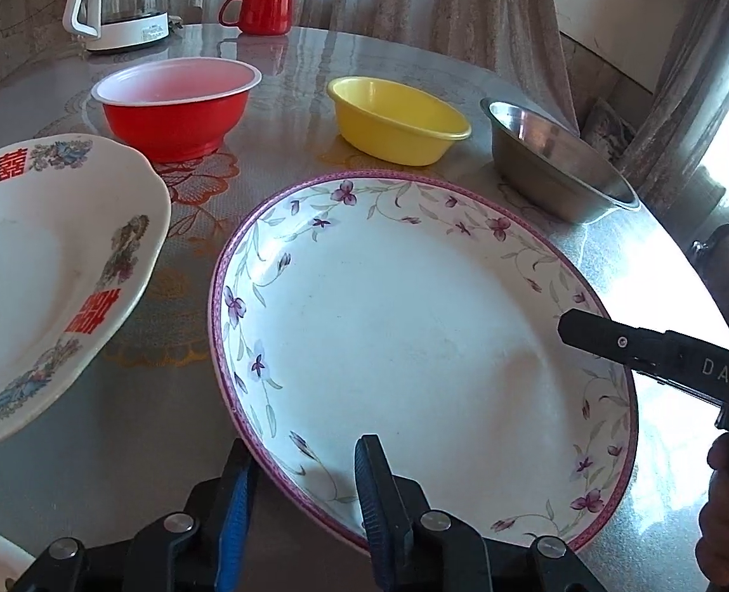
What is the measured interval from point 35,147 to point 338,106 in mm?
207

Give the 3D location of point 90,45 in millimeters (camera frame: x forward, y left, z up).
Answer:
(382, 376, 395)

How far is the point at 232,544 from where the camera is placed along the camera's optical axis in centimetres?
6.8

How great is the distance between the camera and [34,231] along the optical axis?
0.486 ft

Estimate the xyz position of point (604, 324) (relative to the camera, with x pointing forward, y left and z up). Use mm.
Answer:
(162, -116, -10)

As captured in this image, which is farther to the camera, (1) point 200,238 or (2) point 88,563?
(1) point 200,238

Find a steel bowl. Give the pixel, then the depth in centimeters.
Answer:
[556,168], 26.2 centimeters

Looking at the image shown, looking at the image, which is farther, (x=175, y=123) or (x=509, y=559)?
(x=175, y=123)

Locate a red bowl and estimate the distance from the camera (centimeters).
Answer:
(178, 107), 18.3 centimeters

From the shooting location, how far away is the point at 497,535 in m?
0.119

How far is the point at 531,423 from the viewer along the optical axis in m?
0.158

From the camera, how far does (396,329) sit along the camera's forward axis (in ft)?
0.565

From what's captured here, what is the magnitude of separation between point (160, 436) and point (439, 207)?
0.187 meters

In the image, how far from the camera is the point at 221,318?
0.127 metres

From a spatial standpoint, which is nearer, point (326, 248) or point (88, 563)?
point (88, 563)

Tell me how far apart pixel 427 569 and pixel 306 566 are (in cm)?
5.9

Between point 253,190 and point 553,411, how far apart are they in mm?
203

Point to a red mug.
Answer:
[260, 9]

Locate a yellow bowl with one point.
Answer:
[396,120]

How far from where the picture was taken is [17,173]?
0.149 metres

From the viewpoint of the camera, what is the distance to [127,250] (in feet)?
0.424
